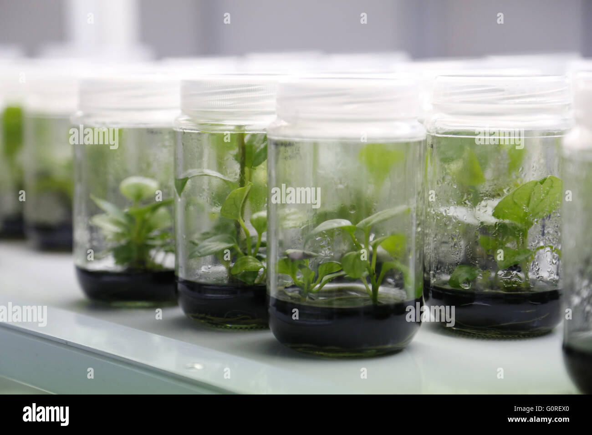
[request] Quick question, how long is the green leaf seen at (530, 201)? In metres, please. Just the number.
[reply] 0.033
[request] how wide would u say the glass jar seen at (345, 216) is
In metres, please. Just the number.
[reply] 0.066
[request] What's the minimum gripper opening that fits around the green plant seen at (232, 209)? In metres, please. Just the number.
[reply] 0.042
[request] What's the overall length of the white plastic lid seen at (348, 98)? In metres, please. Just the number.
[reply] 0.061
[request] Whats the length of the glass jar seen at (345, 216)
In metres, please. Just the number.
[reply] 0.123
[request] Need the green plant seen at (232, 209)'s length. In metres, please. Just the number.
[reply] 0.072
